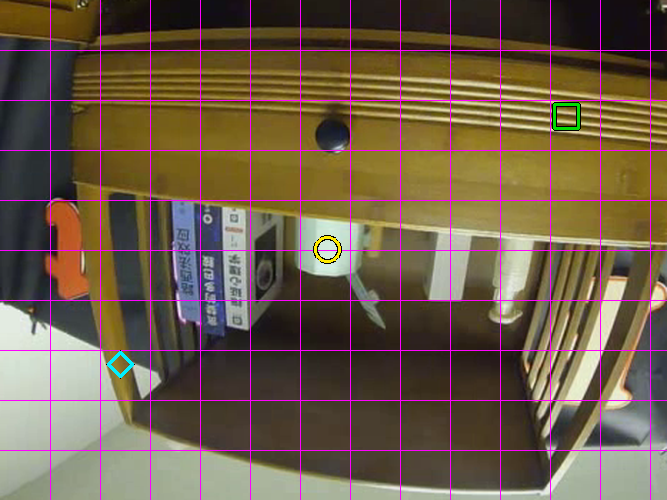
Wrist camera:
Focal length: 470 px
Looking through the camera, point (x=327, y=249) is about 53.8 cm away.
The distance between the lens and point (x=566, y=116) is 27.7 cm.
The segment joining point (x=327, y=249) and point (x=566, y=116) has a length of 32.8 cm.
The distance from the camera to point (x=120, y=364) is 53.4 cm.
